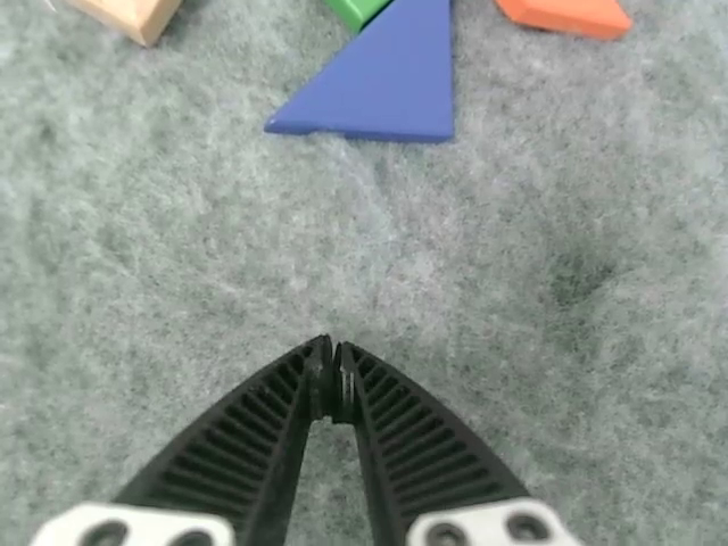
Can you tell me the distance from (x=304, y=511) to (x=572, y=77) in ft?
0.464

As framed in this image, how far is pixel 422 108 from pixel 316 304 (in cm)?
5.8

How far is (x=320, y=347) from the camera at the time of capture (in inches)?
4.73

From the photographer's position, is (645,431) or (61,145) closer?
(61,145)

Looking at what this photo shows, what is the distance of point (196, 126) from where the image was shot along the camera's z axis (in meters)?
0.130

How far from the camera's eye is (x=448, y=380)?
13.9 centimetres

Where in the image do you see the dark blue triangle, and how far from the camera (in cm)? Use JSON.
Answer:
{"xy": [382, 85], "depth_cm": 13.1}

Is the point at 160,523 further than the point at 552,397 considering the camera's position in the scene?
No

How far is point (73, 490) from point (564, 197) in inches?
5.84

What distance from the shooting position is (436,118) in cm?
13.5

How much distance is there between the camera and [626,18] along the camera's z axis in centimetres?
14.6

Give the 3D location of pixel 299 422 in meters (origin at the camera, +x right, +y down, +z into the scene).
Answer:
(-0.015, 0.031, 0.105)

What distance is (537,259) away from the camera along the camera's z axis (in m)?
0.146

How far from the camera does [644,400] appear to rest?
0.149 m

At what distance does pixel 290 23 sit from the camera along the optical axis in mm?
136

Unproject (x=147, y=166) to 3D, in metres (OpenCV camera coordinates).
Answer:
(-0.056, -0.026, 0.127)
